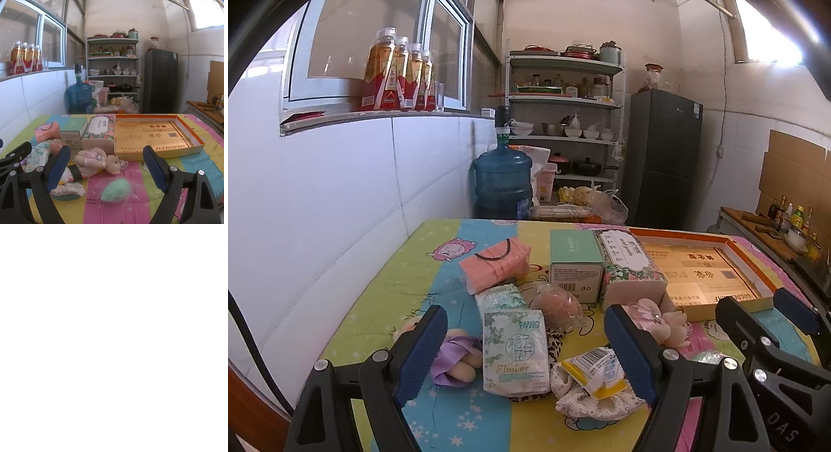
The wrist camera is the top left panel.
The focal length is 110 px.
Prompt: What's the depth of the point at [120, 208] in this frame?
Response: It's about 5.3in away.

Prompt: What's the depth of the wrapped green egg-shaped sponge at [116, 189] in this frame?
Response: It's about 5.8in away.

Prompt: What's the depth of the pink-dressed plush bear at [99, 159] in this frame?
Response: It's about 8.5in away.

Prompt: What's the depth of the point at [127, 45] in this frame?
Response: It's about 76.9in away.

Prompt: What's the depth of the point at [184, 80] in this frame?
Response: It's about 66.6in away.

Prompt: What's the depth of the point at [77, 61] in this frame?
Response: It's about 72.2in away.

